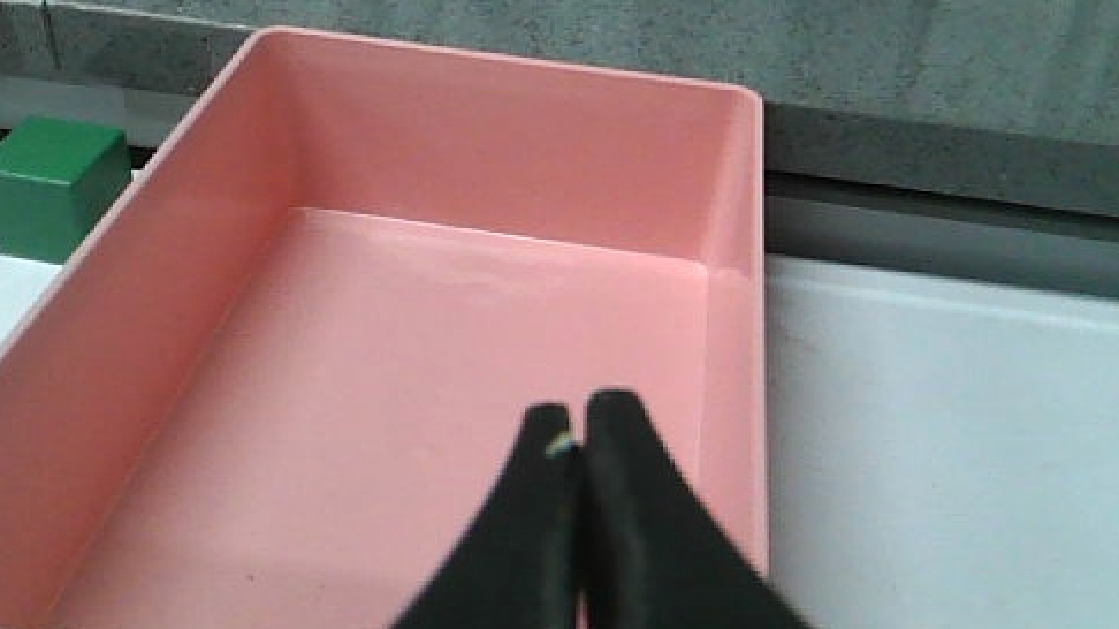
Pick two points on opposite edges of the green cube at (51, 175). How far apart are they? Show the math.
True size ≈ 6.6 cm
Opposite edges: (39, 260), (59, 120)
Size in the image = √((59 − 39)² + (260 − 120)²) = 141 px
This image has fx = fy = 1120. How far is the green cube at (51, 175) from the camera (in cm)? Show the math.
Depth = focal length × true size / size in the image = 1120 × 6.6 / 141 = 52.4 cm
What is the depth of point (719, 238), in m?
0.534
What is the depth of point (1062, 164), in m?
0.524
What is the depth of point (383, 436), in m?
0.451
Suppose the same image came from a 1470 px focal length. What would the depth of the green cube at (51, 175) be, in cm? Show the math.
Depth = focal length × true size / size in the image = 1470 × 6.6 / 141 = 68.8 cm
